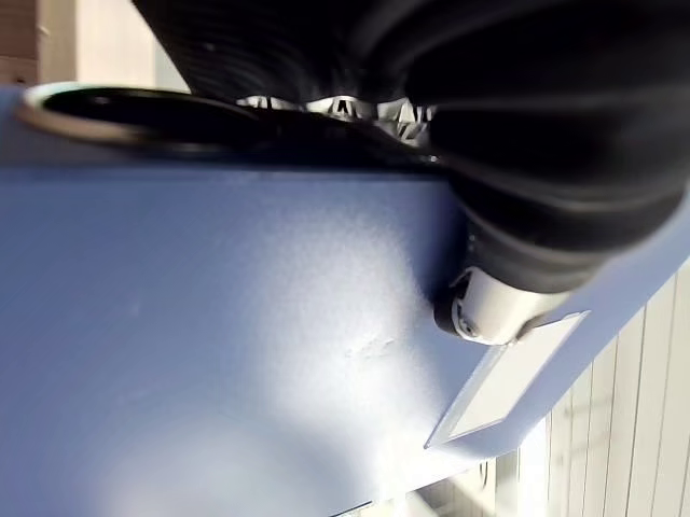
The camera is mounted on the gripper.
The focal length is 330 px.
1. Compare the spot at pixel (x=467, y=444) with the spot at pixel (x=295, y=352): which one is closer to the camera?
Should be the spot at pixel (x=295, y=352).
2. From the camera, how far is the spot at pixel (x=297, y=350) (m)?
It's about 0.080 m away.
3. If I drew a straight line from the spot at pixel (x=433, y=267) to the spot at pixel (x=295, y=352), how long would it be (m)?
About 0.040 m, straight-line.
4. How distant is the spot at pixel (x=26, y=501) from the spot at pixel (x=297, y=350) (m)?
Looks like 0.073 m.
5. I'd like the distance from the camera to the spot at pixel (x=325, y=241). Give it in m.
That's 0.066 m.
6. Distance from camera: which is greater, the spot at pixel (x=390, y=428) or the spot at pixel (x=26, y=501)?
My answer is the spot at pixel (x=390, y=428).
7. What's the distance to the spot at pixel (x=433, y=267) from the camera position (m)?
0.082 m or so.
